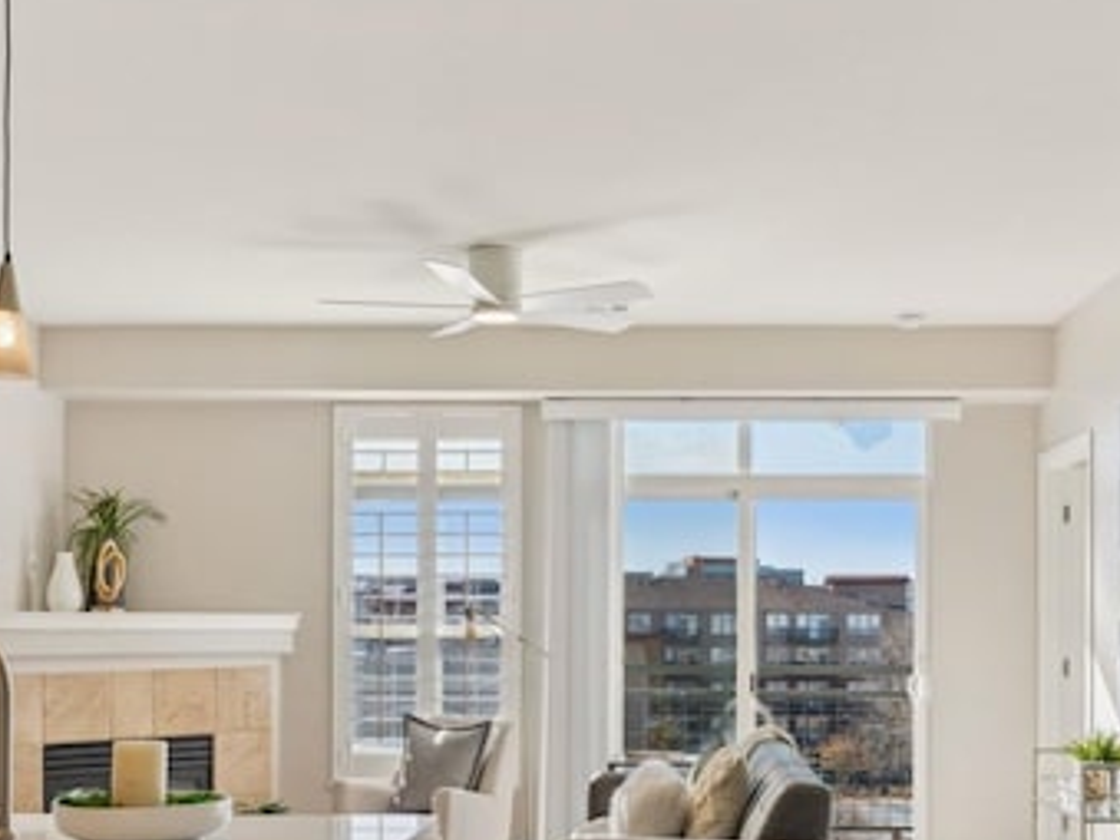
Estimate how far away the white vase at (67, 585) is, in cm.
669.9
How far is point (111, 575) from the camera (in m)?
6.848
